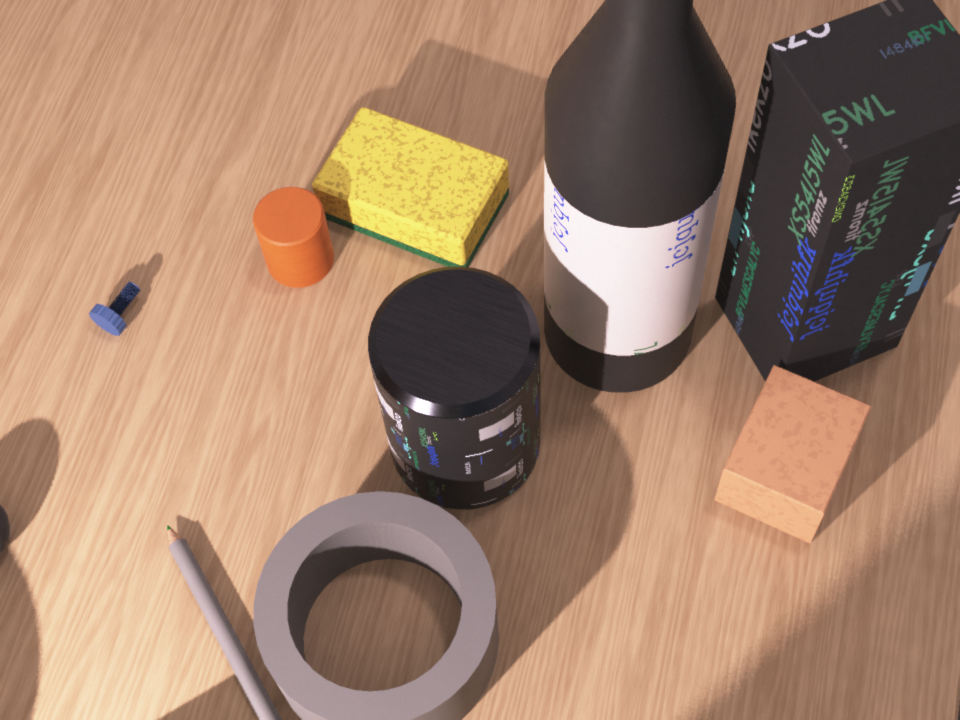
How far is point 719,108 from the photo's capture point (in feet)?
1.785

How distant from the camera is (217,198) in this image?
2.541 ft

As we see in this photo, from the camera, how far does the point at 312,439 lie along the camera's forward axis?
704mm

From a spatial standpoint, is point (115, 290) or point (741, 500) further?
point (115, 290)

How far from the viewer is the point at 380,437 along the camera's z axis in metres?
0.703

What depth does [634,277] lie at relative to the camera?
0.611m

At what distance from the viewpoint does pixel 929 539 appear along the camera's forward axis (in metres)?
0.667

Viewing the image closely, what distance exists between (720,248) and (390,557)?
0.240 metres

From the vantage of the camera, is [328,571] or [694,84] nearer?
[694,84]

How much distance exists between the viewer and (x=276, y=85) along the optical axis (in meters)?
0.810

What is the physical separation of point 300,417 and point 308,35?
0.248m

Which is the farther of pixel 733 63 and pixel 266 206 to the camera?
pixel 733 63

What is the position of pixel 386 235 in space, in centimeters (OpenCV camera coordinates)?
(-4.9, -6.6, 74.8)

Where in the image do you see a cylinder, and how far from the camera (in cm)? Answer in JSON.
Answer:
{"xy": [294, 236], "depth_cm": 71.0}

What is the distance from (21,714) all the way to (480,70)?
1.383ft

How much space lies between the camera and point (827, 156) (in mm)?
547

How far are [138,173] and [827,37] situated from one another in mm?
398

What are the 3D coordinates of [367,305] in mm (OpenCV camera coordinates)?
(-59, -28, 739)
